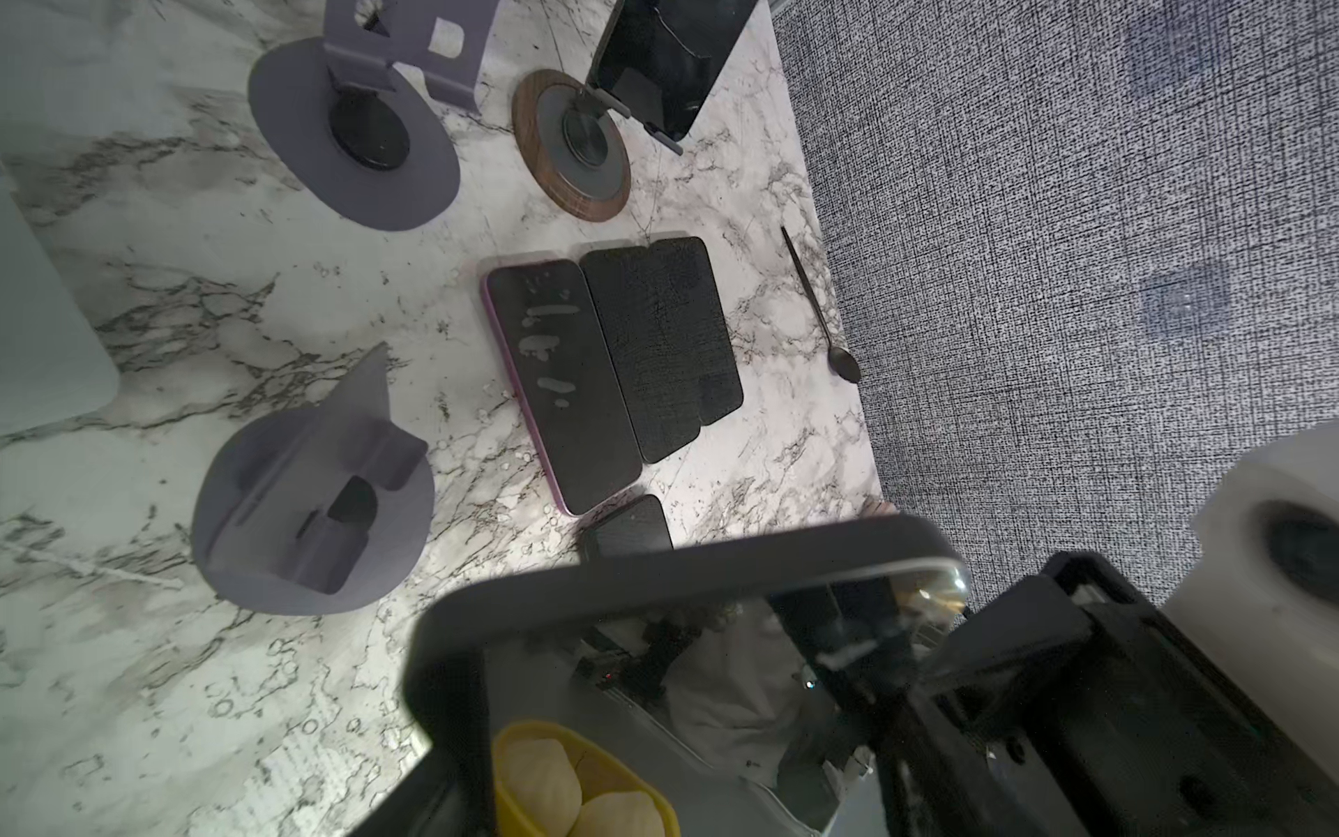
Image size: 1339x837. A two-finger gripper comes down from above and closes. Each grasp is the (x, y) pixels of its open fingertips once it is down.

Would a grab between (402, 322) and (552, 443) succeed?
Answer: No

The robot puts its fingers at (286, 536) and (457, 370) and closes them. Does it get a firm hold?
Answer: No

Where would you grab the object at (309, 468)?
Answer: [[231, 416], [365, 485]]

